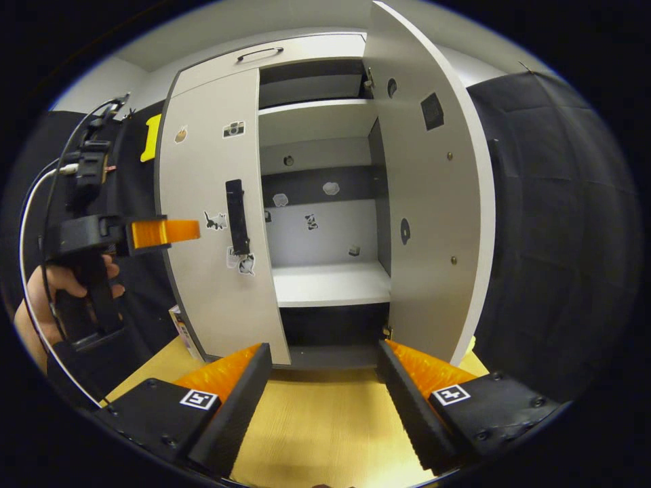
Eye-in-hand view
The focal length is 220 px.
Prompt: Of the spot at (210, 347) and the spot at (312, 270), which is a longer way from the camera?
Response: the spot at (312, 270)

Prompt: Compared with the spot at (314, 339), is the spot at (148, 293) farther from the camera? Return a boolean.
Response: true

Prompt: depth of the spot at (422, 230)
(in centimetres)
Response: 23.1 cm

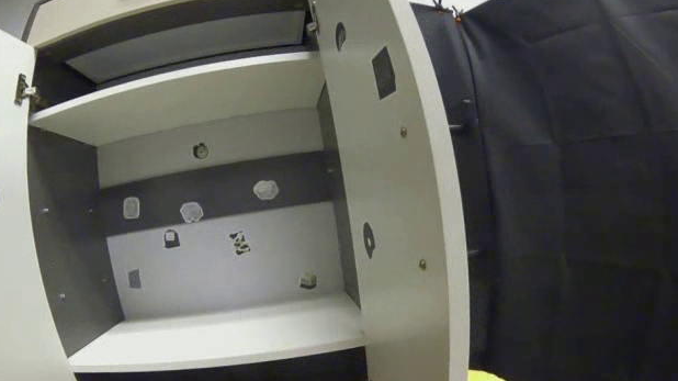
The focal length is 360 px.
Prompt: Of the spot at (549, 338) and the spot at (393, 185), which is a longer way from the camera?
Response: the spot at (549, 338)

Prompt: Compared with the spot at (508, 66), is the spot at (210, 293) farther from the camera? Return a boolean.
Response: false

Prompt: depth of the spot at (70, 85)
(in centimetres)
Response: 54.2 cm

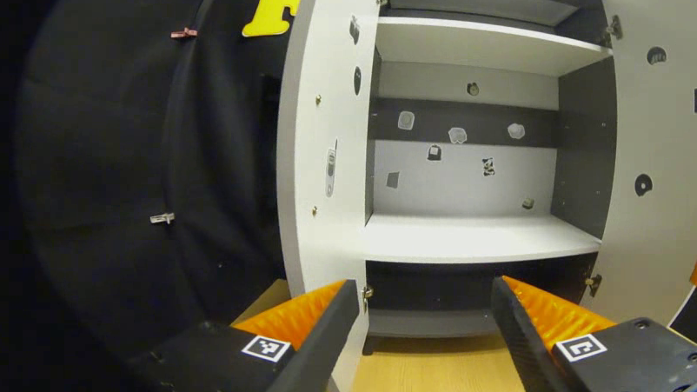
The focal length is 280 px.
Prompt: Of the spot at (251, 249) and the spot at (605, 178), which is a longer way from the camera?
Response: the spot at (251, 249)

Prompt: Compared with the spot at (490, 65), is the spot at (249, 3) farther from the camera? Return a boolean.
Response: true

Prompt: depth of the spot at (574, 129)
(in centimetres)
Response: 44.0 cm

